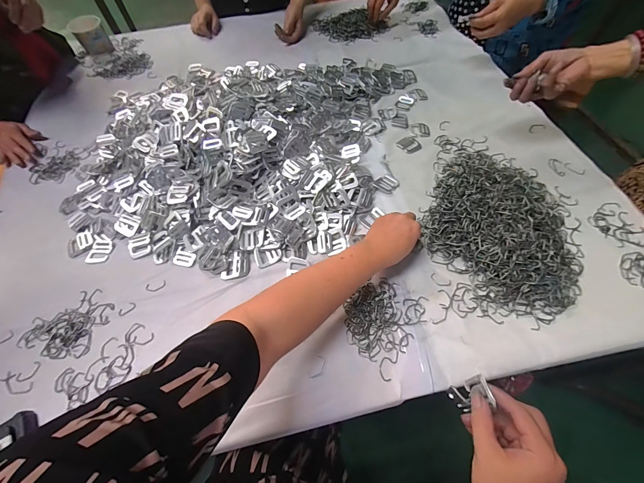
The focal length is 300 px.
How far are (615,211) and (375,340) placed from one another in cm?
50.3

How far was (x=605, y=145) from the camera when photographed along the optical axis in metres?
1.284

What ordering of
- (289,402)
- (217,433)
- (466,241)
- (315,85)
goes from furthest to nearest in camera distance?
(315,85) > (466,241) > (289,402) > (217,433)

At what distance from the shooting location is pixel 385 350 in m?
0.434

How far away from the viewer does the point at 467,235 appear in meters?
0.495

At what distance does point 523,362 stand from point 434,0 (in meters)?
1.199

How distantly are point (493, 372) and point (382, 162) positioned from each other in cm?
42.7

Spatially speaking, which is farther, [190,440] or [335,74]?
[335,74]

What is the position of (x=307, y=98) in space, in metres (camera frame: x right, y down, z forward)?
(-0.034, -0.336, 0.698)

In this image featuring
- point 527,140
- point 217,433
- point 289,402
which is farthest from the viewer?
point 527,140

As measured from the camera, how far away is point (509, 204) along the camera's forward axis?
51.6 cm

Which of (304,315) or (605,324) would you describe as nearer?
(304,315)

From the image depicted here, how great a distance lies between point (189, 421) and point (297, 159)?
466 millimetres

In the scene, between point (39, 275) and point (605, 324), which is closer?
point (605, 324)

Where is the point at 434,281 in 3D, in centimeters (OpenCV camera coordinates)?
(18.3, 6.5, 48.8)

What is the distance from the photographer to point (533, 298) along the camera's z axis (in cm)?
45.2

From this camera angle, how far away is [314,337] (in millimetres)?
451

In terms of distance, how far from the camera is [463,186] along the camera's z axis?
0.556m

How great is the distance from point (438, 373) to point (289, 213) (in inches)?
13.59

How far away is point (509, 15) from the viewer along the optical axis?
675 mm

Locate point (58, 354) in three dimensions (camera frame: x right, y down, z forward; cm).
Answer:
(-40.3, 17.2, 45.6)

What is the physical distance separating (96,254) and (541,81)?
0.861 meters

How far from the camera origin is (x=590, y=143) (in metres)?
1.304
